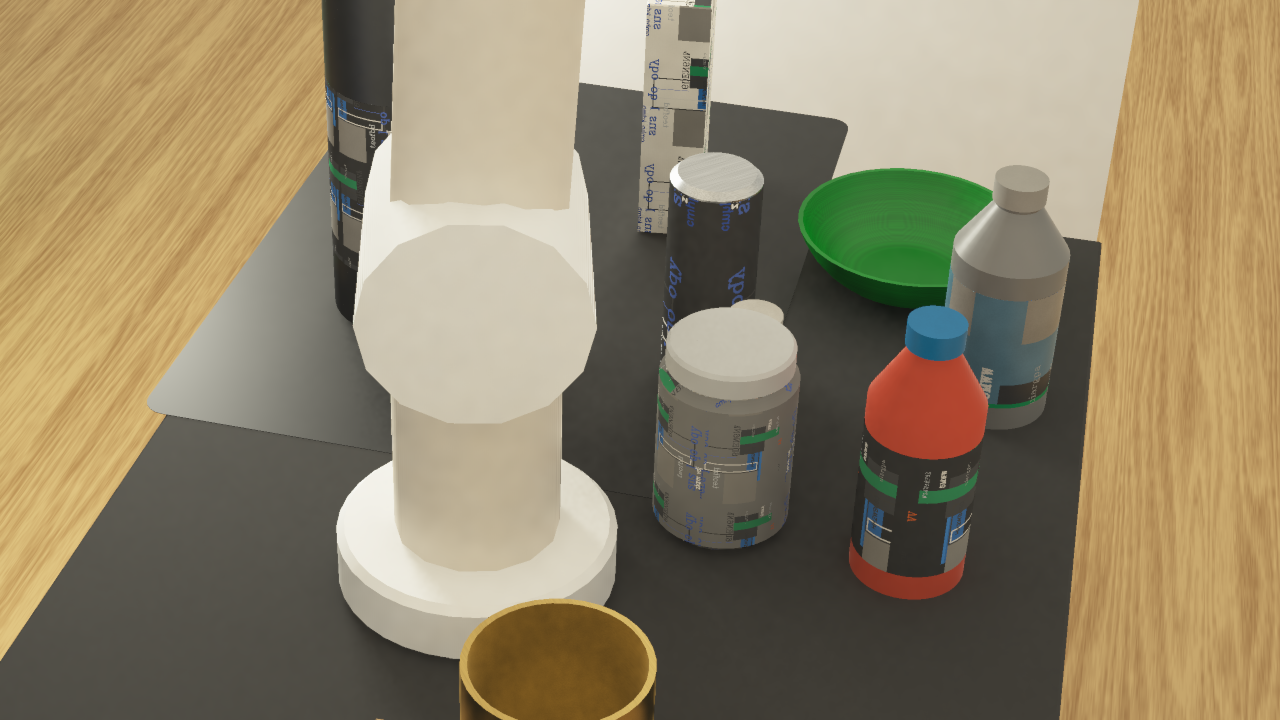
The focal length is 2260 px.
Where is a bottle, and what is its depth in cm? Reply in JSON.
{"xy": [919, 462], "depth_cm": 112.5}
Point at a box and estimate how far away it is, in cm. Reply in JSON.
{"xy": [673, 98], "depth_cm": 141.2}
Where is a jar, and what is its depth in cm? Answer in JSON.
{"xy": [725, 428], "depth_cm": 114.9}
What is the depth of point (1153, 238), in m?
3.028
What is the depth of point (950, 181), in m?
1.464
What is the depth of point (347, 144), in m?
1.297
